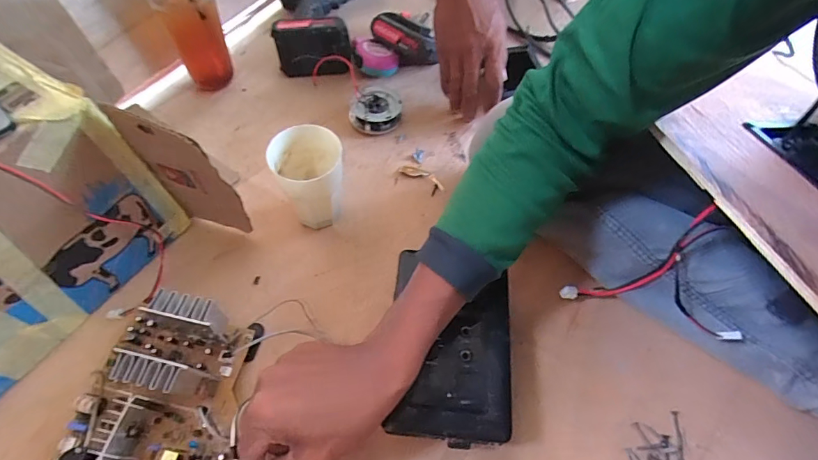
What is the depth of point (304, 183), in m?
0.44
